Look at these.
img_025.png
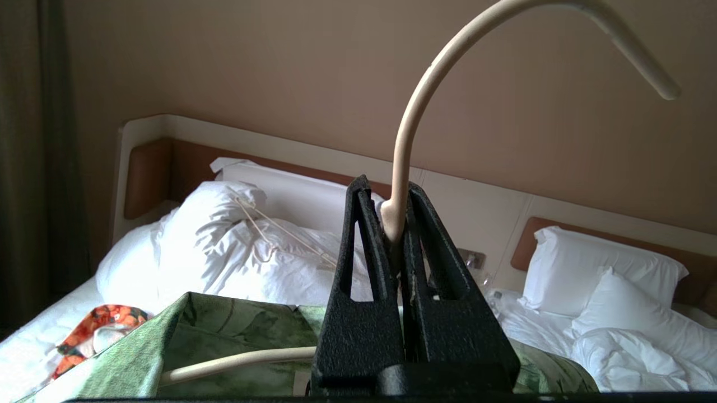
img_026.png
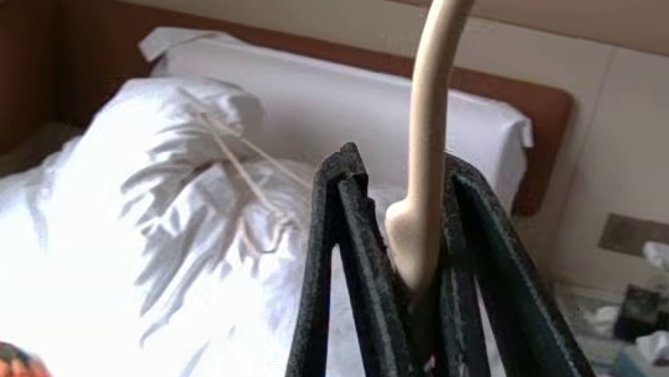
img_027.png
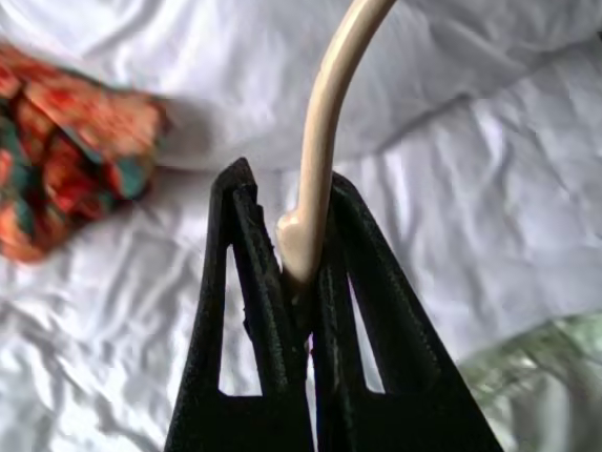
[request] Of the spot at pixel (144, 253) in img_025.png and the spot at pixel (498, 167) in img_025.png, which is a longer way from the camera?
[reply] spot at pixel (498, 167) in img_025.png
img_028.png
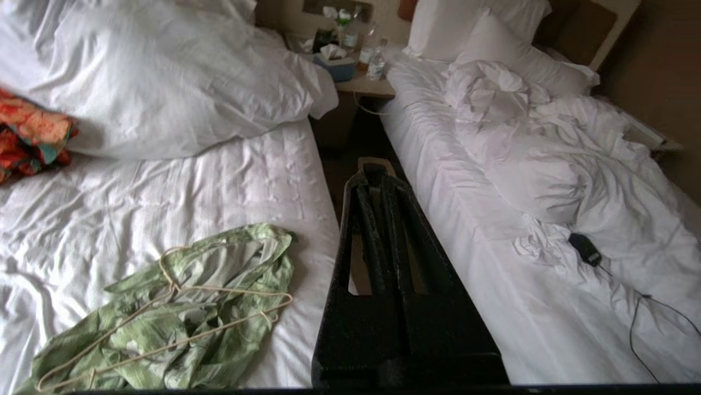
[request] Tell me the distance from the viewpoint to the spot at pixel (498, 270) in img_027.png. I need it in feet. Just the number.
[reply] 2.4
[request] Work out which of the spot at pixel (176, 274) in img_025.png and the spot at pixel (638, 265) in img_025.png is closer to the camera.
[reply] spot at pixel (176, 274) in img_025.png
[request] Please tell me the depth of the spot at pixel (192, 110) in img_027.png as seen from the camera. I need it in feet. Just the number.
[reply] 2.5
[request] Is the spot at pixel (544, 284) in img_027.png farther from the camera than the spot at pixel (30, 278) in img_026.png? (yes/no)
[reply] no
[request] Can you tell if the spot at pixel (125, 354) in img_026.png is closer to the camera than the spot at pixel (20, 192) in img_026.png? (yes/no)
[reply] yes
